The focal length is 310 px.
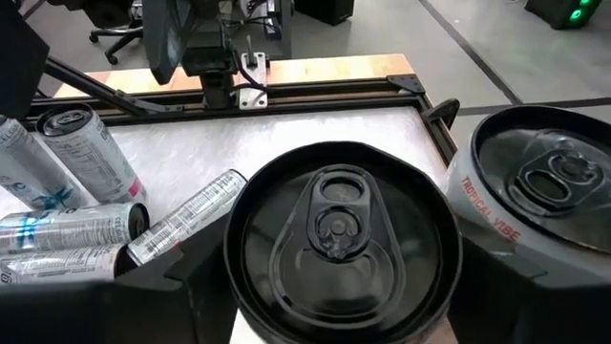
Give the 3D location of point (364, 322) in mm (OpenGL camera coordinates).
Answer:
(14, -34, -69)

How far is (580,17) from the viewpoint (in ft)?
8.61

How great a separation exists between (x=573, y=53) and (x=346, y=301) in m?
3.28

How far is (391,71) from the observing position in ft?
2.15

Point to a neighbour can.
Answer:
[541,186]

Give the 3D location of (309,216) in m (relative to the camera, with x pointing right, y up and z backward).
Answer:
(0.002, -0.012, -0.081)

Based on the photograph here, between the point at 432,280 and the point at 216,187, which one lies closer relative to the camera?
the point at 432,280

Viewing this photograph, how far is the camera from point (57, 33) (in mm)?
2480

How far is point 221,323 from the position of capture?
0.260 ft

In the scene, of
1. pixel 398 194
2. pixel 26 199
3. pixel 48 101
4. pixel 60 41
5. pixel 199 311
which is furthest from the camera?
pixel 60 41

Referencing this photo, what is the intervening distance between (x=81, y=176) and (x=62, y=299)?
1.289ft

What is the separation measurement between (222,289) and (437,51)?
9.155ft

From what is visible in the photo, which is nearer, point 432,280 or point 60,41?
point 432,280

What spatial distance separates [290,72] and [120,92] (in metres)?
0.32

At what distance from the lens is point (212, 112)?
56.0 cm

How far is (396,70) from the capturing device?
65.9 centimetres

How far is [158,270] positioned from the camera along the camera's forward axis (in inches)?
2.48

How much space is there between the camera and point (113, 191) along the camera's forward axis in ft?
1.25
